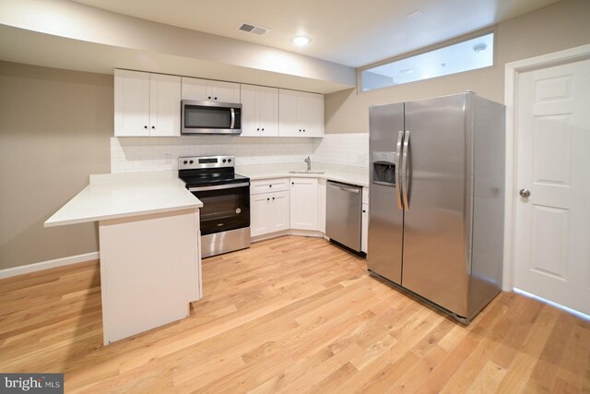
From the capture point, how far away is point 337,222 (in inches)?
149

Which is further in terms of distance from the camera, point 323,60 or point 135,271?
point 323,60

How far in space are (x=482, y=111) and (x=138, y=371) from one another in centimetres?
304

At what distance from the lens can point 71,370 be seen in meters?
1.77

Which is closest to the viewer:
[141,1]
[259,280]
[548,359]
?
[548,359]

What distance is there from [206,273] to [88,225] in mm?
1584

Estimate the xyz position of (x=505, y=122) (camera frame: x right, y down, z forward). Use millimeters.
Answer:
(1919, -680, 2580)

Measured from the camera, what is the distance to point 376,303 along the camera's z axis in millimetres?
2527

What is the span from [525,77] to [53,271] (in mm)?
5076

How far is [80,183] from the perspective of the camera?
10.6 feet

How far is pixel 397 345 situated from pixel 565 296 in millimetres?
1644

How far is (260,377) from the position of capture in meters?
1.72

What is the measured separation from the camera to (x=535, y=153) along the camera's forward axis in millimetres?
2496

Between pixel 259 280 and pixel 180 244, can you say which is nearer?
pixel 180 244

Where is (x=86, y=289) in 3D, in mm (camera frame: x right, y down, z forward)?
(-2023, 893, 2744)

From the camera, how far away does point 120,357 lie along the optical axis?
6.18 feet

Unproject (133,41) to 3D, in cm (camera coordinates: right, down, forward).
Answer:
(-142, -137, 249)

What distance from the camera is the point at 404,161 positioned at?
8.07 ft

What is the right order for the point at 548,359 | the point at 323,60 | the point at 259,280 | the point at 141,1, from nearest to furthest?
the point at 548,359, the point at 141,1, the point at 259,280, the point at 323,60

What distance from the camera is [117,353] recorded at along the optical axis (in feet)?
6.29

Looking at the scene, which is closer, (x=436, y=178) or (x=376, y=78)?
(x=436, y=178)

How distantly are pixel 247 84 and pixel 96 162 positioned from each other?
210 cm

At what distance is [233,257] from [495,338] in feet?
8.78
